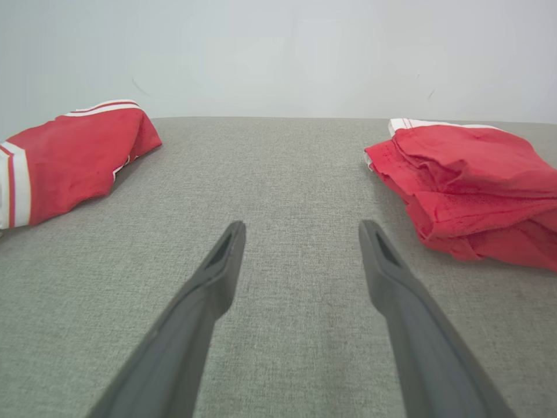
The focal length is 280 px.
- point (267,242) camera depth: 219 millimetres
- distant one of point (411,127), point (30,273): point (411,127)
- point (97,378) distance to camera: 160 millimetres
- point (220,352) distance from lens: 163 millimetres
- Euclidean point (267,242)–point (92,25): 616 millimetres
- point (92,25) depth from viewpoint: 560 millimetres
